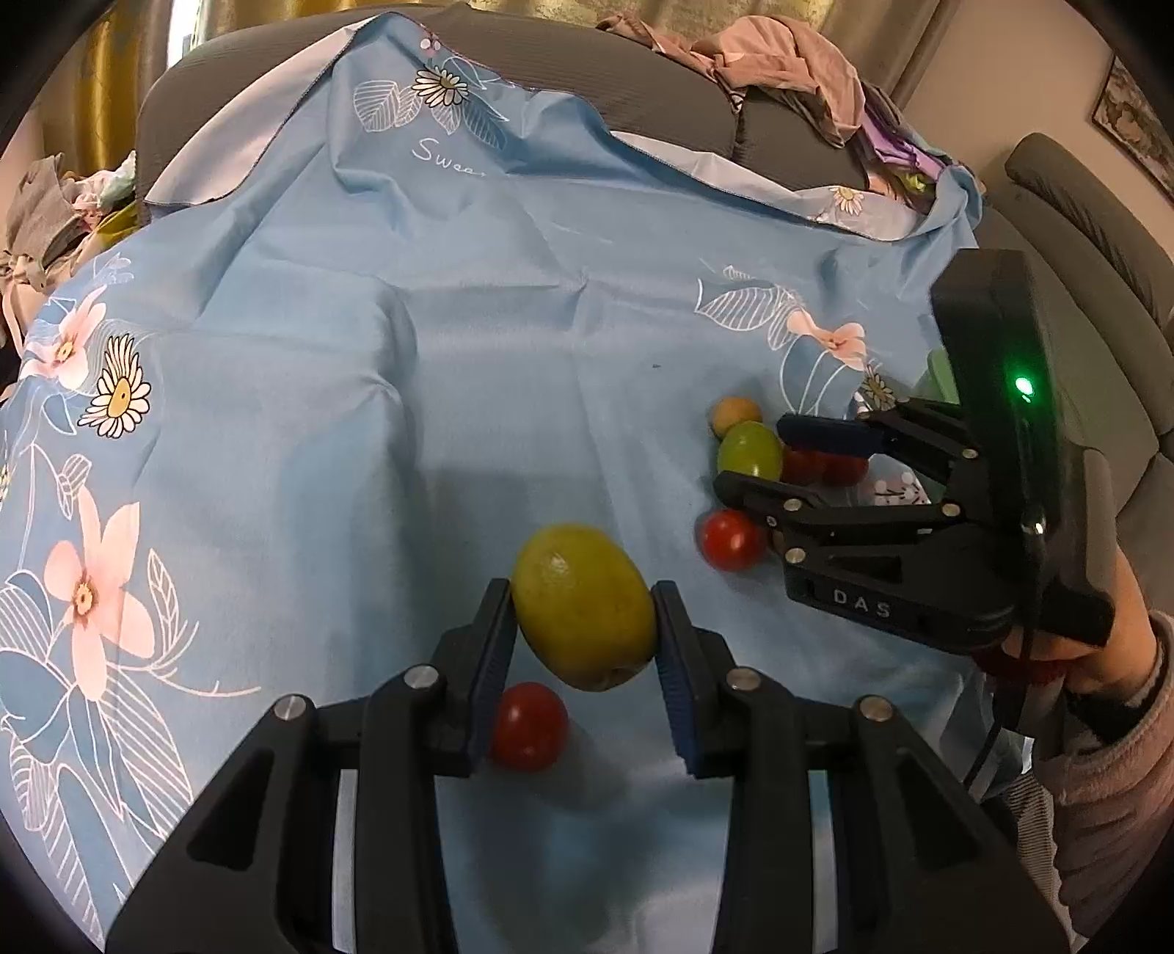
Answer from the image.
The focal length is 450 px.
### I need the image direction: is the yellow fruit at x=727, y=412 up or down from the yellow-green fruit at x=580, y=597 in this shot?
up

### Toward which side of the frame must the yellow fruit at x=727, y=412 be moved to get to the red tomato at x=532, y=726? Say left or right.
left

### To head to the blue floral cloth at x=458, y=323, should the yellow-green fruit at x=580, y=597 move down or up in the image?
up

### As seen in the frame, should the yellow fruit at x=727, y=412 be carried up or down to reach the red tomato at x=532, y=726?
down

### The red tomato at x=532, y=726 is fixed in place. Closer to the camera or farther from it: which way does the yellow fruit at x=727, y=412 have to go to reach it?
closer

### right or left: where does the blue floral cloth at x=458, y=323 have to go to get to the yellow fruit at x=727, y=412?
right

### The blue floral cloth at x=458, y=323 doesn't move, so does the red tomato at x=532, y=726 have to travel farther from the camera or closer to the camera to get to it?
farther

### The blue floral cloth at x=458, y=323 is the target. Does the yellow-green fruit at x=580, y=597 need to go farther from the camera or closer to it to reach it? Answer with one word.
farther

